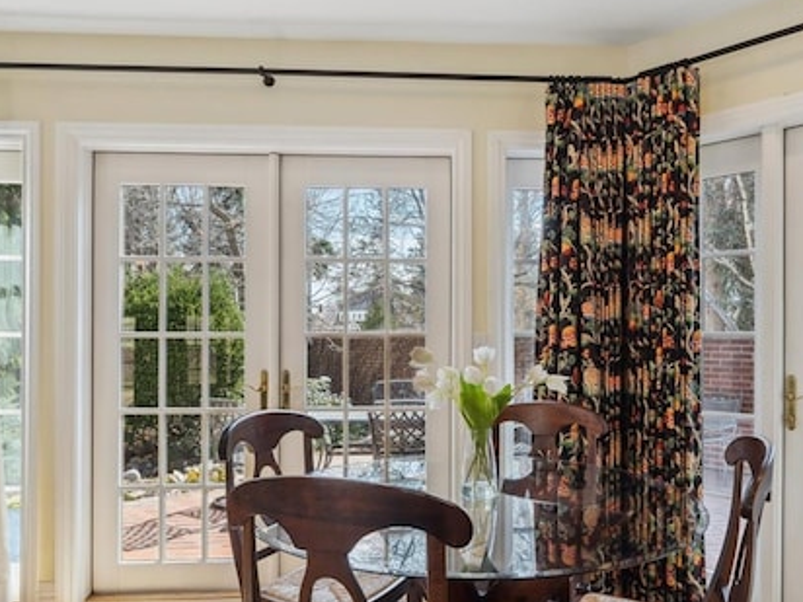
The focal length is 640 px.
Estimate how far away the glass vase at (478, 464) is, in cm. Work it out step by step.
Edges: (478, 431), (478, 506)
Real size ~ 23.0 cm
Size in pixels = 506 - 431 = 75 px
Distance from the camera = focal length * real size / size in pixels = 640 * 23.0 / 75 = 196.3 cm
